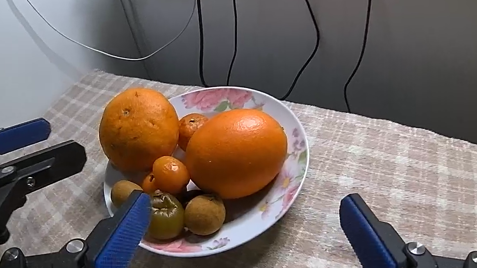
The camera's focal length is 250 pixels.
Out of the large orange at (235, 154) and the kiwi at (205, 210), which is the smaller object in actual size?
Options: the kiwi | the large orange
the kiwi
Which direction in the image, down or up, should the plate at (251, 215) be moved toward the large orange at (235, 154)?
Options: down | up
up
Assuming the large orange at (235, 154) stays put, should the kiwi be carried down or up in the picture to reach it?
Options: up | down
up
